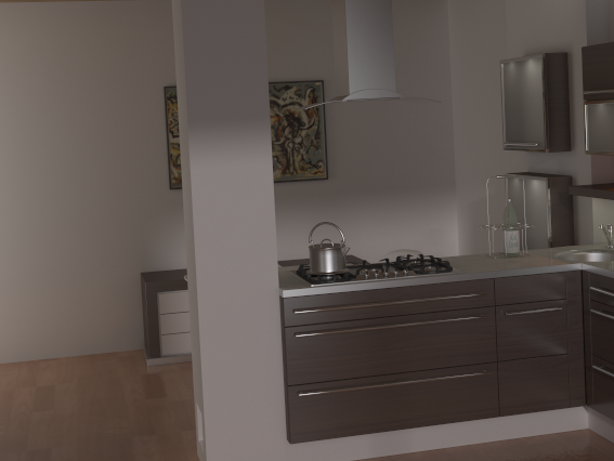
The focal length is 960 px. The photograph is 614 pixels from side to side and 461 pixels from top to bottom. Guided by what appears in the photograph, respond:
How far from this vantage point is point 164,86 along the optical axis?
7.38m

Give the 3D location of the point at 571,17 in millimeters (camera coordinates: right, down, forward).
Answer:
(1578, -1271, 5672)

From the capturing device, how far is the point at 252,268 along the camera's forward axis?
15.4 ft

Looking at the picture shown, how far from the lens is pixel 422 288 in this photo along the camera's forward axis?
4.82 m

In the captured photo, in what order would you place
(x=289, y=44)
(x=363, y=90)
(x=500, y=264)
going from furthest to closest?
1. (x=289, y=44)
2. (x=500, y=264)
3. (x=363, y=90)

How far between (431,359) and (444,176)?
3363 millimetres

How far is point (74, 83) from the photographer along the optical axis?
722 centimetres

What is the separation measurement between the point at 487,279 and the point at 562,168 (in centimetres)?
139

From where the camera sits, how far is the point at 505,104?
6.28 m

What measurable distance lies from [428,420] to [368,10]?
208 centimetres

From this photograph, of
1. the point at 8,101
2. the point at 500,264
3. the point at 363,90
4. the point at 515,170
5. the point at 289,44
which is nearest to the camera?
the point at 363,90

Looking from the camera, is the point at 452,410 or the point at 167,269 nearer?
the point at 452,410

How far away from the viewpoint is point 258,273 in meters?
4.69

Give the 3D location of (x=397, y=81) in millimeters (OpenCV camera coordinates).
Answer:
(746, -1223, 7823)

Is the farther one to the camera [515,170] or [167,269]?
[167,269]

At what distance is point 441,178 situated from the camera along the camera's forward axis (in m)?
8.00

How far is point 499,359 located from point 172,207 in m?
3.36

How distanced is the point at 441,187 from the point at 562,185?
2218mm

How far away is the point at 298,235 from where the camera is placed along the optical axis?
7754 mm

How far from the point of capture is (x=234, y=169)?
4610mm

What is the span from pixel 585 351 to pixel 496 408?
563mm

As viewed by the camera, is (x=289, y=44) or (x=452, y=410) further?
(x=289, y=44)

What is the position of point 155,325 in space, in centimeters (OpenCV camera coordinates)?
(-110, 68, 701)
